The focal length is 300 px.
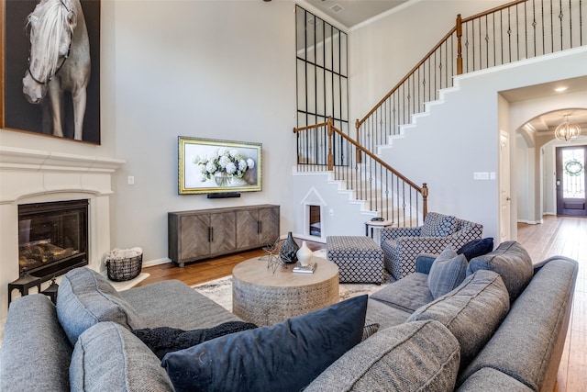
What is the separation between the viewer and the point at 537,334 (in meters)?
0.89

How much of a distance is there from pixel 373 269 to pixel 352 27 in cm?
674

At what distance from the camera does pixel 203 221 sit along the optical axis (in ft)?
14.4

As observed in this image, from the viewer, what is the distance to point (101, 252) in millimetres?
3629

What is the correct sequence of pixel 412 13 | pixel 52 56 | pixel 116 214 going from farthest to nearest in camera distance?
pixel 412 13, pixel 116 214, pixel 52 56

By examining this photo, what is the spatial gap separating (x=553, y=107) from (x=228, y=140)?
529 cm

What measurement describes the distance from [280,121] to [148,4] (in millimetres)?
2776

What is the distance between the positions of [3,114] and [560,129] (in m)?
9.77

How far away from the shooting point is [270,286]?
2.06 m

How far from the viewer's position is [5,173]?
8.27 feet

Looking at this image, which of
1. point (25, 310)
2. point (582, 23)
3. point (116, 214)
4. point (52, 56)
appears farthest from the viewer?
point (582, 23)

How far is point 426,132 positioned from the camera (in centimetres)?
538

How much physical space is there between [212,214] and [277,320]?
2739 mm

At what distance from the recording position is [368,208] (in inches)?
201

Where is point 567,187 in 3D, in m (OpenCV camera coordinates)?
(9.17, -0.28, 9.95)

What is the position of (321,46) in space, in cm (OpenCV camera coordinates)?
(69, -369, 734)

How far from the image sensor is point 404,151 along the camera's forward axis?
5707mm

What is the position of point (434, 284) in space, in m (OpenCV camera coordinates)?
(0.89, 0.56, 1.89)

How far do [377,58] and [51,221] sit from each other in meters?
7.14

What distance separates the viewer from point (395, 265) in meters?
3.43

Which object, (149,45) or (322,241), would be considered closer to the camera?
(149,45)

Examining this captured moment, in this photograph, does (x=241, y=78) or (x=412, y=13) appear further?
(x=412, y=13)

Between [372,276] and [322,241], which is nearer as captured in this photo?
[372,276]
